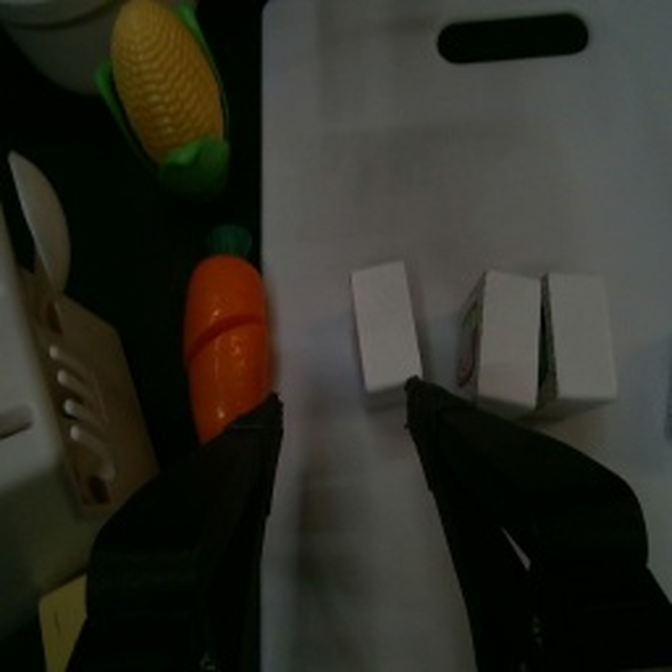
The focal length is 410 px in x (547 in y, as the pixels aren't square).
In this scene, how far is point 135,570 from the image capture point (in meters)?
0.069

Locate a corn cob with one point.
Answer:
[164, 66]

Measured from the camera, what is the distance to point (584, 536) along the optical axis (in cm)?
7.1

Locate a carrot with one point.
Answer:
(227,337)

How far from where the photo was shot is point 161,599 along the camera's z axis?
0.226 feet

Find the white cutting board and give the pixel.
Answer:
[523,158]

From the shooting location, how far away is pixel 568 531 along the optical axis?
71 millimetres

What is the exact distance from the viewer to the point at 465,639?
16.2 centimetres

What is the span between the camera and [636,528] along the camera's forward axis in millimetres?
72
